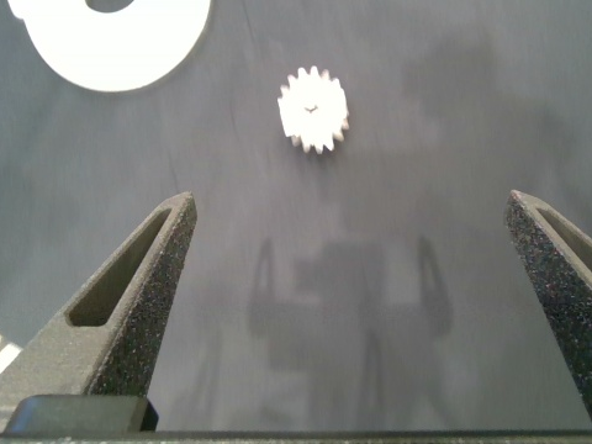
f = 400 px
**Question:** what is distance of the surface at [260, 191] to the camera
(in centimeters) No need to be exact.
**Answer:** roughly 27 cm

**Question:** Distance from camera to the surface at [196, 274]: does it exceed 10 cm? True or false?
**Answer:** true

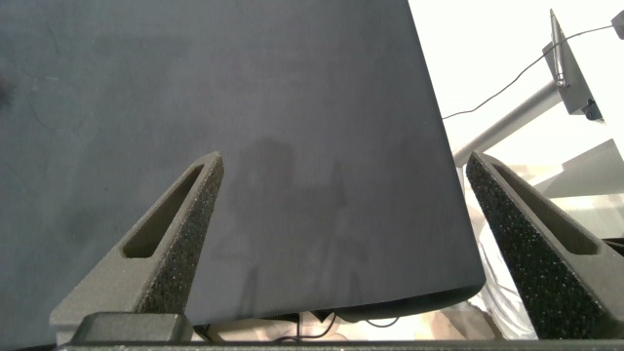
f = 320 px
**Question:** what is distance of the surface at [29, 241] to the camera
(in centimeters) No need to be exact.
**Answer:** roughly 30 cm

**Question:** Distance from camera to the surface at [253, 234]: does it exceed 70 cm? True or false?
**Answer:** false

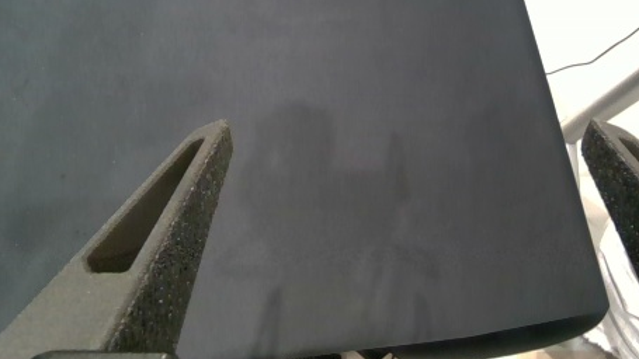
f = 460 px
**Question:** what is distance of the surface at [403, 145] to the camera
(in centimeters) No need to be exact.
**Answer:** roughly 37 cm

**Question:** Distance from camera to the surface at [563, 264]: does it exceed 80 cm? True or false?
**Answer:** false

